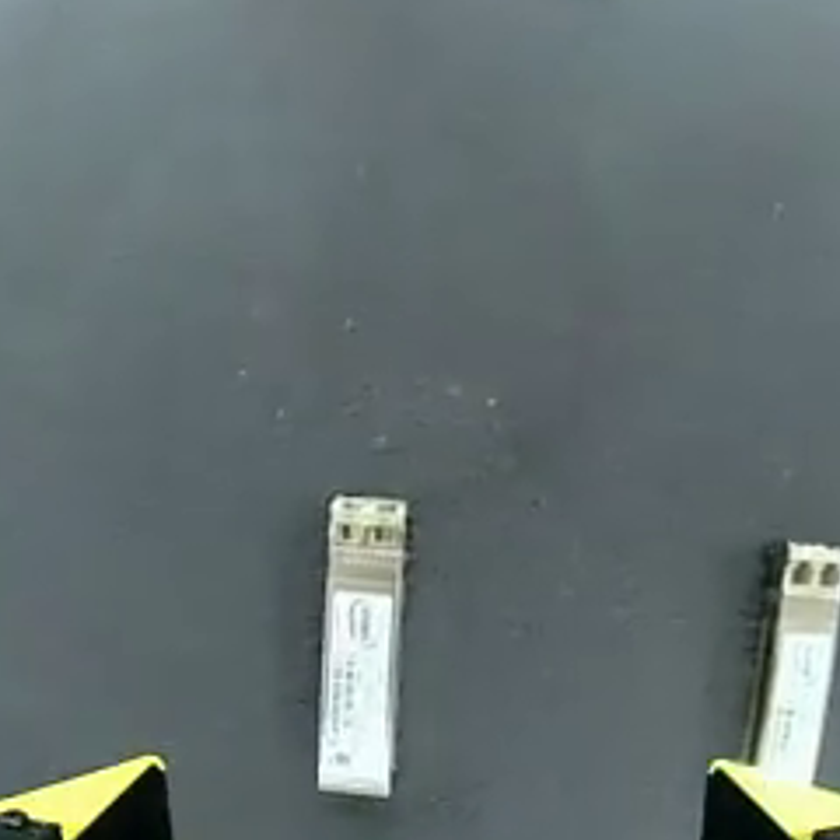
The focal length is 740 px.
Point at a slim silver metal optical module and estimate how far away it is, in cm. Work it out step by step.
Pixel: (365, 600)
Edge pixels: (354, 792), (370, 498)
Span in the image = sqrt((370 - 354)^2 + (792 - 498)^2) = 294 px
Actual span: about 5.7 cm
Distance from the camera = focal length * actual span / span in the image = 740 * 5.7 / 294 = 14.3 cm
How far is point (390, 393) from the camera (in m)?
0.145
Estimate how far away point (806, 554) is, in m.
0.129
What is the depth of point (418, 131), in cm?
15.1
